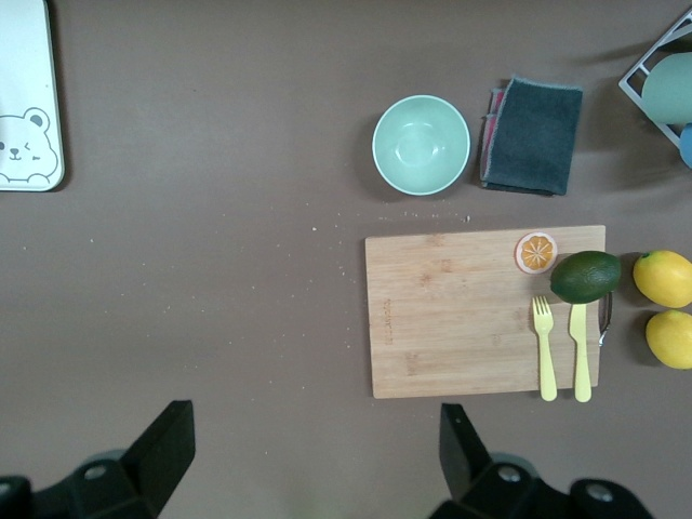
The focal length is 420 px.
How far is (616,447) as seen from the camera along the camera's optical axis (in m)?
0.633

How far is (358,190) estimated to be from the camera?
57.8 cm

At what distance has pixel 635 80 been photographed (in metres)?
0.543

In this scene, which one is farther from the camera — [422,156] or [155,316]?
[155,316]

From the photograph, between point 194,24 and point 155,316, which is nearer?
point 194,24

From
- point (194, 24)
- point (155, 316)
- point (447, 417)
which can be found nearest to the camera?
point (447, 417)

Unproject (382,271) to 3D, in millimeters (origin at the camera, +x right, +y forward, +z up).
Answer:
(46, 582, -15)

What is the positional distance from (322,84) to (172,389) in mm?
496

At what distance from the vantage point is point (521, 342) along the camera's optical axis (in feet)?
1.948

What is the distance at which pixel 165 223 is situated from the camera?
59.1cm

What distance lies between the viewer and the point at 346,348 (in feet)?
2.021

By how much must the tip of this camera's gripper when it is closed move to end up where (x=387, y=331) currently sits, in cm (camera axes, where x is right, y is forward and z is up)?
(6.6, 43.2, -4.0)

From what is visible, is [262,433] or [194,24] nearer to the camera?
[194,24]

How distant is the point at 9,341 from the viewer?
62.3 cm

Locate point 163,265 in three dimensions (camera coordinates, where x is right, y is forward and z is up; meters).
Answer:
(-0.267, 0.601, -0.006)

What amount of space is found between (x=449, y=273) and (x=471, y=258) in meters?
0.036

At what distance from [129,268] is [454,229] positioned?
0.469 meters

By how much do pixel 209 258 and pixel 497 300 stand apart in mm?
412

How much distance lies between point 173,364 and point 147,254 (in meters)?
0.170

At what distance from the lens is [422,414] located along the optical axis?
63.1 centimetres

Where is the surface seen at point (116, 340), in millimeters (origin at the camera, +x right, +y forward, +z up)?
(-348, 621, -118)

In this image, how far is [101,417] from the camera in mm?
643

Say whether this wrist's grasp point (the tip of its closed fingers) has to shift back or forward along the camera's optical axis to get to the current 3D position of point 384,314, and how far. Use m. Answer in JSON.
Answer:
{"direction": "forward", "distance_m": 0.428}

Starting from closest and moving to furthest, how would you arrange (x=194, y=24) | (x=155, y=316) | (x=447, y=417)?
(x=447, y=417), (x=194, y=24), (x=155, y=316)

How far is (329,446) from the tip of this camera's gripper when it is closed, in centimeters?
53.1

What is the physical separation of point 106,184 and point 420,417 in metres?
0.568

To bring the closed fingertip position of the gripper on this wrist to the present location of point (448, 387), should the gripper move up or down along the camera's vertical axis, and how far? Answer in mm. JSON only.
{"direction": "down", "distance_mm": 125}
